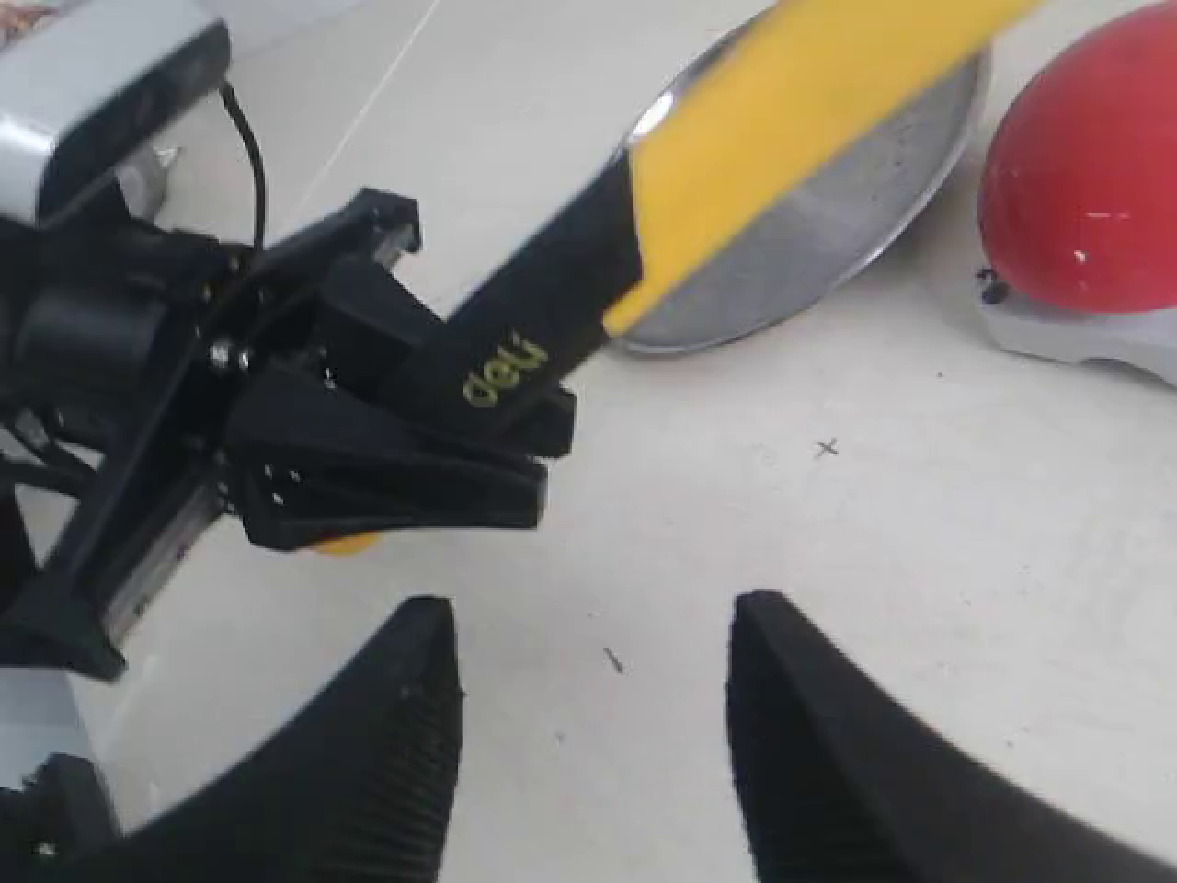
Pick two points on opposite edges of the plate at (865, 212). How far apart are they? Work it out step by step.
True size ≈ 14.3 cm
Edges: (664, 354), (978, 117)
Apparent size = sqrt((978 - 664)^2 + (354 - 117)^2) = 393 px
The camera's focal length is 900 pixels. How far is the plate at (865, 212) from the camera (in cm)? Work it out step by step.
Depth = focal length * true size / apparent size = 900 * 14.3 / 393 = 32.7 cm
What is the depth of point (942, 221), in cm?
33.0
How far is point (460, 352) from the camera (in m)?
0.19
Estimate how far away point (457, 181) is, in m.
0.66
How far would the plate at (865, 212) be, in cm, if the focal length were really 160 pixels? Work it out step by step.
Depth = focal length * true size / apparent size = 160 * 14.3 / 393 = 5.8 cm
